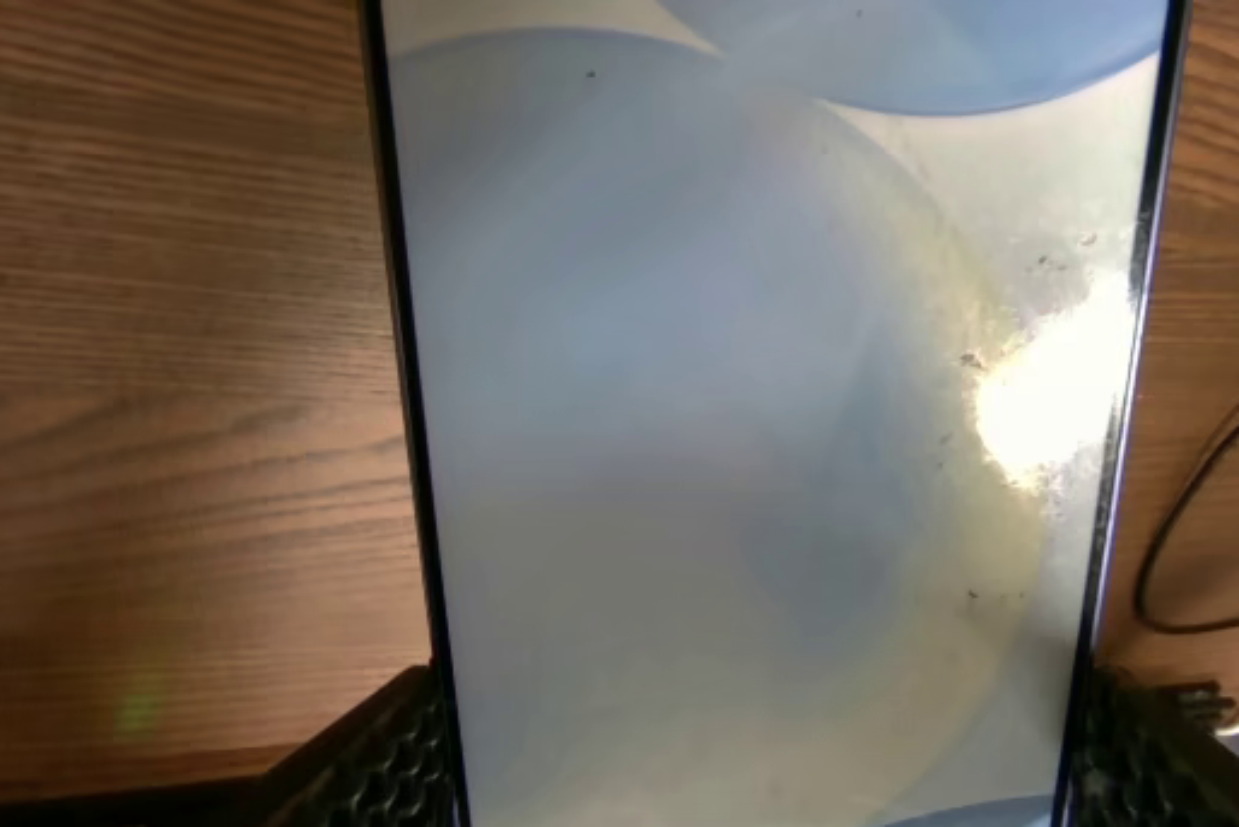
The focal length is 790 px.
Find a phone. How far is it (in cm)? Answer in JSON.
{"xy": [770, 220], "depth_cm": 7.6}
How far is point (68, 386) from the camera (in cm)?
23.2
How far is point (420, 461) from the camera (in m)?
0.083
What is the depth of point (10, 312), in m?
0.216
